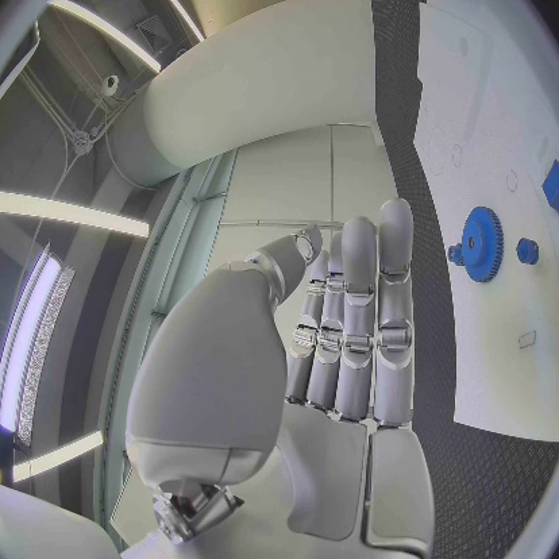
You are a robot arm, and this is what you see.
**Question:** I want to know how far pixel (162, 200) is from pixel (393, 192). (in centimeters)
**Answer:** Just about 202.0 centimeters.

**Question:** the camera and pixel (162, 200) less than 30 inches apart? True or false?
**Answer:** false

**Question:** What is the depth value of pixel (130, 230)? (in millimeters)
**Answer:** Depth: 1156 millimeters.

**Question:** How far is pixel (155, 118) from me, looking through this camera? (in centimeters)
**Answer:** 101.4 centimeters, roughly.

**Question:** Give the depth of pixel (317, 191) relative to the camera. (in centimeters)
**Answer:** Roughly 129.0 centimeters from the viewpoint.

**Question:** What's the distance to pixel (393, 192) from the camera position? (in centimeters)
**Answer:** Roughly 110.6 centimeters.

